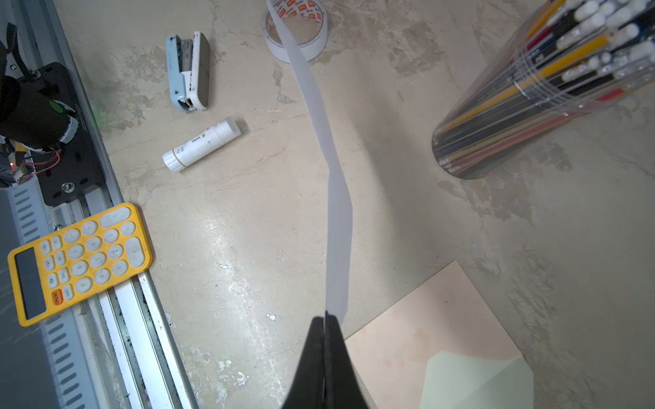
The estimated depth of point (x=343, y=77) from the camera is 328 millimeters.
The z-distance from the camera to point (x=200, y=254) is 283 millimeters.
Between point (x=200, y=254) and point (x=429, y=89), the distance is 366 millimeters.
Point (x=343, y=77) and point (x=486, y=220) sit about 258 millimeters from each other.
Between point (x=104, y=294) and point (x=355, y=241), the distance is 310 millimeters.
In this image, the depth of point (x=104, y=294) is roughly 279 millimeters.
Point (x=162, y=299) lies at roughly 274 millimeters from the camera.
